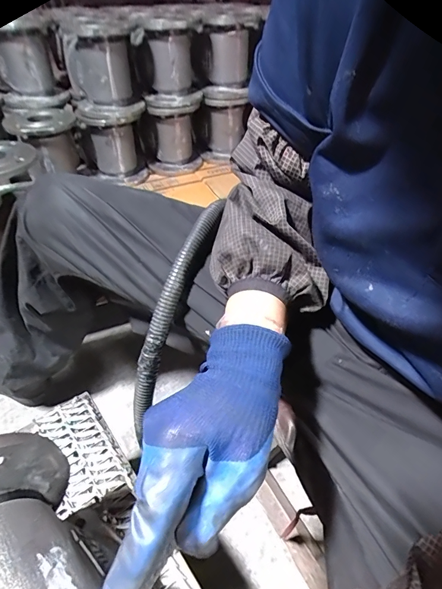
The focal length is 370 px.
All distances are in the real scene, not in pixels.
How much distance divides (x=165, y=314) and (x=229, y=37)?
95.8cm

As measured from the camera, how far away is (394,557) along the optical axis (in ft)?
0.761

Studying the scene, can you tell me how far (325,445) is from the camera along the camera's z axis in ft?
0.976

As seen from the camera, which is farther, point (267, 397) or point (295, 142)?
point (295, 142)

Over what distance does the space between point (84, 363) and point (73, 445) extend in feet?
1.163

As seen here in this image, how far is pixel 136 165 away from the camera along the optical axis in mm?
1157

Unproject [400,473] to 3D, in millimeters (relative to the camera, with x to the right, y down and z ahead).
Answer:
(127, 127, 264)

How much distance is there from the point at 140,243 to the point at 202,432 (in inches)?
10.23

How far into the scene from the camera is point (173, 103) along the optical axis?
1039mm

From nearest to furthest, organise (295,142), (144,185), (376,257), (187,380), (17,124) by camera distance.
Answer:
(376,257)
(295,142)
(187,380)
(17,124)
(144,185)

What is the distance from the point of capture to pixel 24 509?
0.272 m

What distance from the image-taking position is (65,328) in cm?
57.2

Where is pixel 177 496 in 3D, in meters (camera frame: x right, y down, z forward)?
(-0.024, 0.111, 0.205)

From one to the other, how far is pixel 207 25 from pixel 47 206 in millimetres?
855

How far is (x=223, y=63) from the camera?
1039 mm

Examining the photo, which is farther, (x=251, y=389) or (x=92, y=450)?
(x=92, y=450)

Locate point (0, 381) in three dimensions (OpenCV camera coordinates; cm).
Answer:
(-36.6, 14.5, 61.9)

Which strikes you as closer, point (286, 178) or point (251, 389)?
point (251, 389)

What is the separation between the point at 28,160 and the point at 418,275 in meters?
0.830

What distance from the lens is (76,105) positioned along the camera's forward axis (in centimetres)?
100.3

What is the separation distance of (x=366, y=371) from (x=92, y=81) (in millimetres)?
958

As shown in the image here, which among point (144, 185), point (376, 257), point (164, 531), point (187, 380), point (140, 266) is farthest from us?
point (144, 185)

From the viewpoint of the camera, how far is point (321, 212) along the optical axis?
238 millimetres
